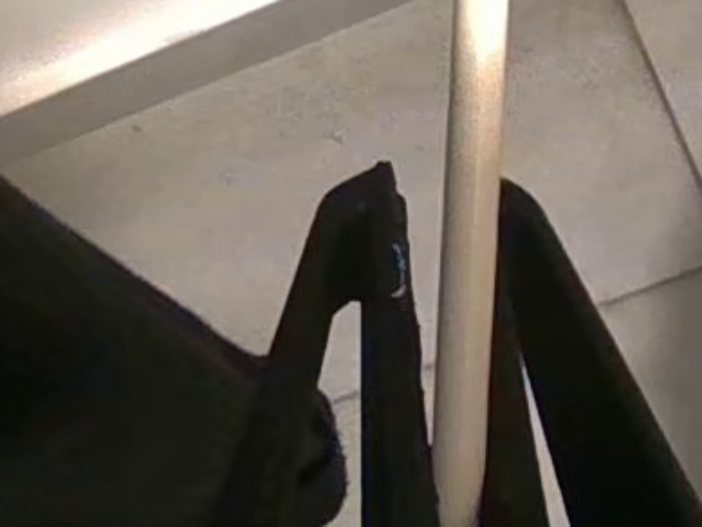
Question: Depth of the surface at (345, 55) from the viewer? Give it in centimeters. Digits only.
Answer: 78.8

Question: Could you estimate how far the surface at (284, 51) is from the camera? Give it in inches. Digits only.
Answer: 31.2

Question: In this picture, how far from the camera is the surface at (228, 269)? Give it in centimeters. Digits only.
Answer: 78.9

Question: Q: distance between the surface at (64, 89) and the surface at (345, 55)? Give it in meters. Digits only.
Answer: 0.185

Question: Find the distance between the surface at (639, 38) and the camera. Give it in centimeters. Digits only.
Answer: 74.8

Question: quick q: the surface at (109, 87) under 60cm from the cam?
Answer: no

